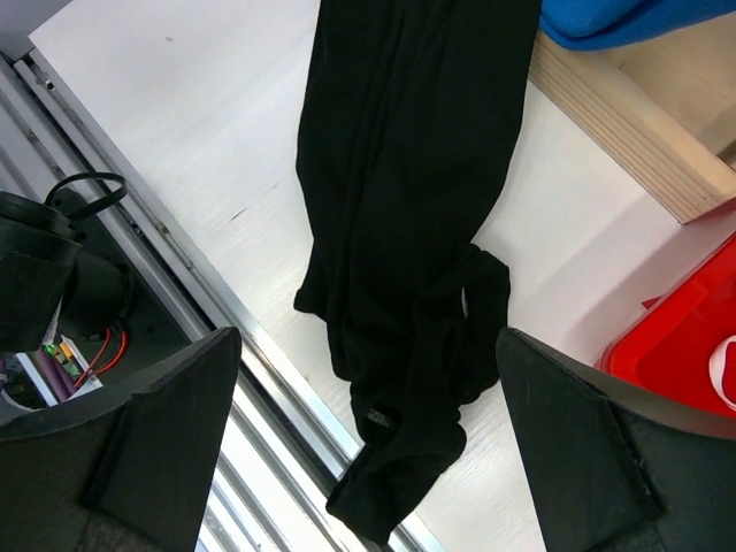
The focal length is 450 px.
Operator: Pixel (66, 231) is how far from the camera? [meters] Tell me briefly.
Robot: The depth is 0.256 m.
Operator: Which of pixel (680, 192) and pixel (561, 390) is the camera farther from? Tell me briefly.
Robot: I think pixel (680, 192).
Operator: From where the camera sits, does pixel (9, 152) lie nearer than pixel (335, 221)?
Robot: nope
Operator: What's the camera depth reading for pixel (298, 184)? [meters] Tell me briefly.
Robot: The camera is 0.364 m from pixel (298, 184).
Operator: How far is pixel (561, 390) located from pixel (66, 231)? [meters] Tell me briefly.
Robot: The distance is about 0.274 m.
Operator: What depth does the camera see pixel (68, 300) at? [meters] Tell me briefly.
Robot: Approximately 0.292 m.
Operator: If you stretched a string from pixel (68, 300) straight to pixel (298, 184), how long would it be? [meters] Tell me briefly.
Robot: Best guess: 0.181 m.
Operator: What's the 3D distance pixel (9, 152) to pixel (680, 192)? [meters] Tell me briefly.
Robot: ~0.551 m
